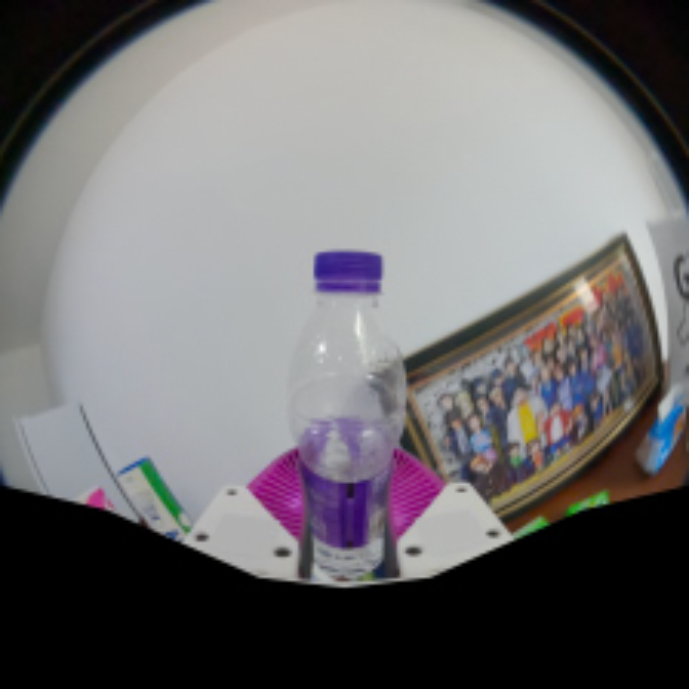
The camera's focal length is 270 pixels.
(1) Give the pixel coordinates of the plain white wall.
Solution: x=309, y=155
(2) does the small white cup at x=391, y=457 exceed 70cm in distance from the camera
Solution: Small white cup not visible.
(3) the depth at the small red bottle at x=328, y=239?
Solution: No small red bottle in this image.
